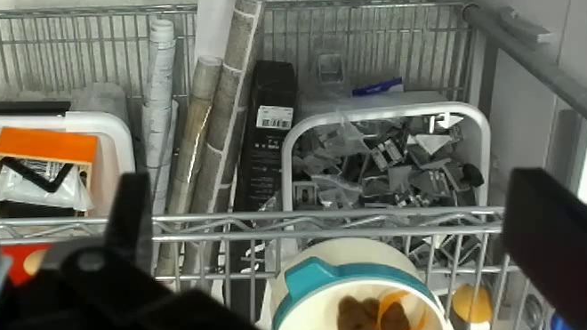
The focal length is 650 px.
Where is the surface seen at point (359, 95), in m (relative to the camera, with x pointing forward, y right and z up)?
(1.038, 0.102, 0.110)

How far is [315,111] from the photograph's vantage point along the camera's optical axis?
0.978 meters

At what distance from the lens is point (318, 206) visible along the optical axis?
3.374ft

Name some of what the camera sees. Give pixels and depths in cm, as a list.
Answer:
- pot (349, 264): 47.5 cm

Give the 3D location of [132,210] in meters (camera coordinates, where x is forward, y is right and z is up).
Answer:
(0.134, -0.034, -0.010)

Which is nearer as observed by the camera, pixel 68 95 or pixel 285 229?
pixel 285 229

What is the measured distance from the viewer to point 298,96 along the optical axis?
98.7 cm

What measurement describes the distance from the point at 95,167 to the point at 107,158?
2.1cm

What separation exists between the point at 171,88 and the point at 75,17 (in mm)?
191

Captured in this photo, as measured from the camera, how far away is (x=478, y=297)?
1089 millimetres

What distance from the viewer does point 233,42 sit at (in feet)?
3.234

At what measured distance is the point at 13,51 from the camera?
102.6 cm

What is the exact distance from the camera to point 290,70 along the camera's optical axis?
102.4 cm

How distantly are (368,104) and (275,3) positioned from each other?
0.725 ft

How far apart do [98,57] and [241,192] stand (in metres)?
0.328

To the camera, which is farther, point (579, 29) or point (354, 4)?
point (354, 4)

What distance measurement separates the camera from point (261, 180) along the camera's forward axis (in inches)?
39.61

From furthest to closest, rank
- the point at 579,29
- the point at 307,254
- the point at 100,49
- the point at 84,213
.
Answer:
the point at 100,49
the point at 84,213
the point at 579,29
the point at 307,254
